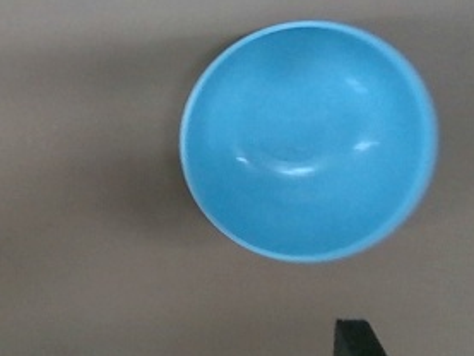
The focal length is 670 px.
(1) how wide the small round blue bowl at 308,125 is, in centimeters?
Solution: 13.8 cm
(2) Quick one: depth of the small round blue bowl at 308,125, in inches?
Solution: 15.5 in
